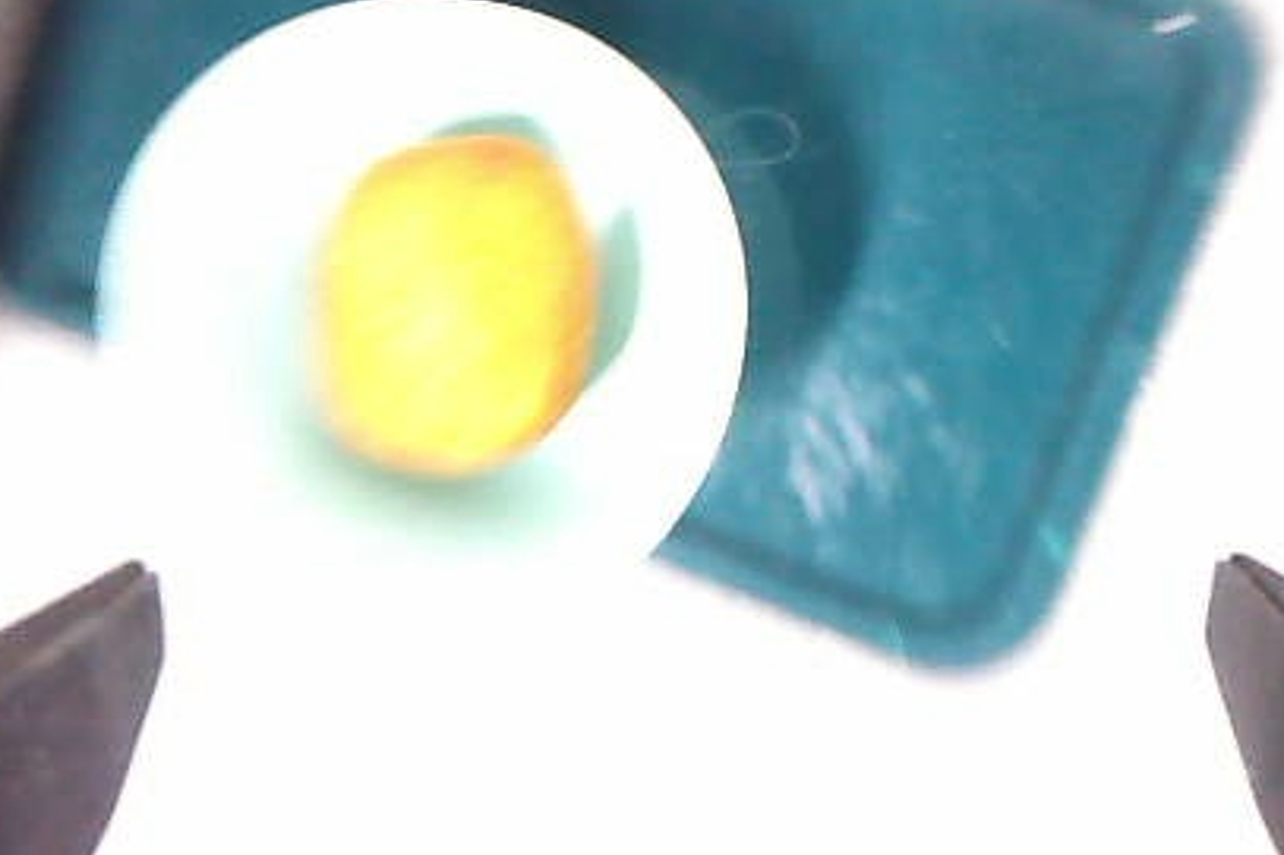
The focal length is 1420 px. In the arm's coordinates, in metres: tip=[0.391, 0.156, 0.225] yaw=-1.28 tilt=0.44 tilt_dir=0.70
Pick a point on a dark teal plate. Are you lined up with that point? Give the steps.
Dark teal plate: pixel (963, 105)
Where the gripper would land: (845, 424)
Gap right in the image ≈ 0.025 m
Gap up in the image ≈ 0.070 m
Image right, in the arm's axes = (cos(yaw), sin(yaw)) = (cos(-1.28), sin(-1.28)) = (0.287, -0.958)
Image up, in the arm's axes = (-sin(yaw), cos(yaw)) = (0.958, 0.287)
Move = gap right × image right + gap up × image up = 0.025 × (0.287, -0.958) + 0.070 × (0.958, 0.287) = (0.074, -0.004) m
Target = tip + move = (0.391, 0.156) + (0.074, -0.004) = (0.465, 0.152) m
Distance to move = √(0.074² + (-0.004)²) = 0.074 m
Lined up (within 0.02 m)? 0.074 ≥ 0.02, so no
